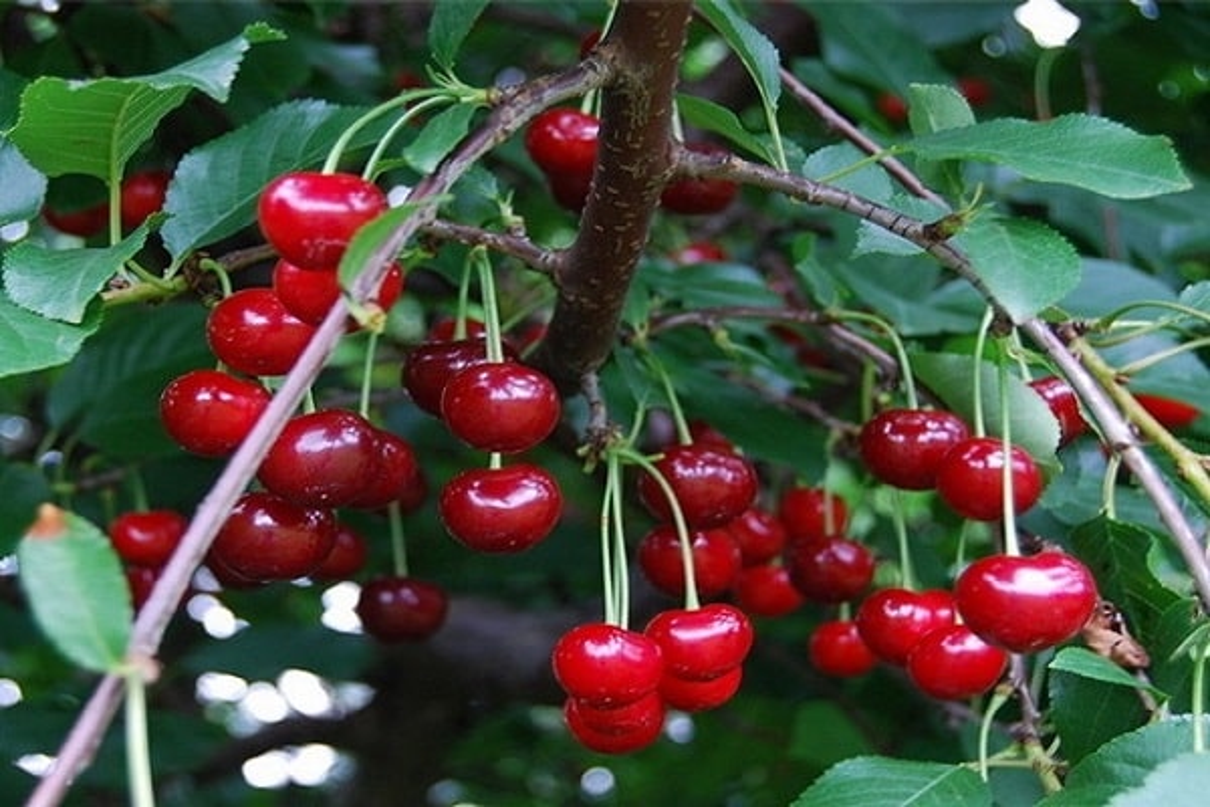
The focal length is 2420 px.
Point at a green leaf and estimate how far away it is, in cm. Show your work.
Location: (1067, 154)
Edges: (904, 144), (1182, 170)
Size in pixels = √((1182 − 904)² + (170 − 144)²) = 279 px
Real size ≈ 4.5 cm
Depth = focal length × real size / size in pixels = 2420 × 4.5 / 279 = 39.0 cm
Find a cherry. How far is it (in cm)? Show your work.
Location: (1025, 600)
Edges: (954, 600), (1096, 598)
Size in pixels = √((1096 − 954)² + (600 − 598)²) = 142 px
Real size ≈ 2.3 cm
Depth = focal length × real size / size in pixels = 2420 × 2.3 / 142 = 39.2 cm
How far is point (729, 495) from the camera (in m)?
0.461
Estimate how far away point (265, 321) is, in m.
0.395
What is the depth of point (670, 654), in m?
0.423
